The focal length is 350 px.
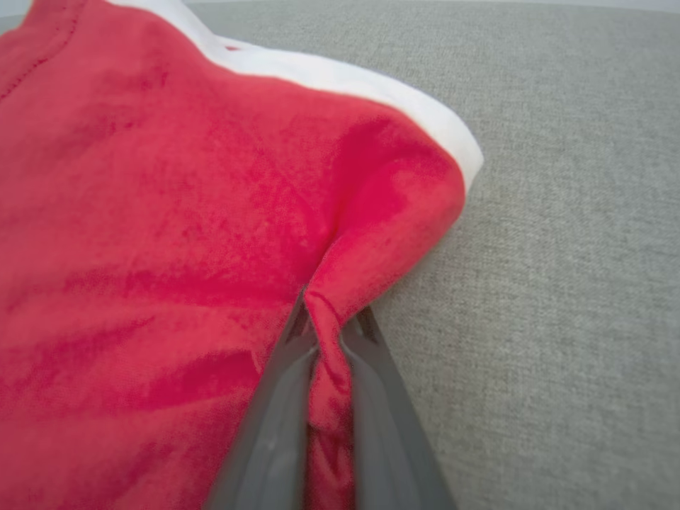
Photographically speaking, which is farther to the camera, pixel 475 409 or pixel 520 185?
pixel 520 185

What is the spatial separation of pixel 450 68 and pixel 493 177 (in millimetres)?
75

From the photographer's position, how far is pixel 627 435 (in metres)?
0.08

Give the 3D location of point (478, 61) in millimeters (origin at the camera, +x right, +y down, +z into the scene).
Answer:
(66, -93, 171)

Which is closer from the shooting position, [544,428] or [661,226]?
[544,428]

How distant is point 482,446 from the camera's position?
8.1cm

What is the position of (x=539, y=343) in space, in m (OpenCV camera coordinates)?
(0.055, 0.024, 0.092)

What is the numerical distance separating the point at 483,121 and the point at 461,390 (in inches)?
4.28

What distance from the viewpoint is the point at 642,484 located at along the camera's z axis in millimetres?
73

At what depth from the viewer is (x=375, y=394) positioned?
0.217 ft

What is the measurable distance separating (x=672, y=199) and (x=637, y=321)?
50 mm

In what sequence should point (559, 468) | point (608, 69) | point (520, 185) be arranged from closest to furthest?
point (559, 468), point (520, 185), point (608, 69)

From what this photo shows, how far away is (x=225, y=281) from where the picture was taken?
103 millimetres

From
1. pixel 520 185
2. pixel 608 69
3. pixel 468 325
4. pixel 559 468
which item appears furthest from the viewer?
pixel 608 69

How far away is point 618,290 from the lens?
9.7 cm

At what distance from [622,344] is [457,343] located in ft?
0.14

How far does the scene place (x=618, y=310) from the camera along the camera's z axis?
0.309ft

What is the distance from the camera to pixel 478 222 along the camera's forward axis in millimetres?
116

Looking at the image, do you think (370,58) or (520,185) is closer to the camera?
(520,185)

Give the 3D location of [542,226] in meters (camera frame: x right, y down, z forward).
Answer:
(0.065, -0.009, 0.112)

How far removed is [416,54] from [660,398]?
6.89 inches

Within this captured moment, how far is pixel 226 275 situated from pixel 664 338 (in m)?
0.12

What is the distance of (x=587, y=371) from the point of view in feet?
0.29
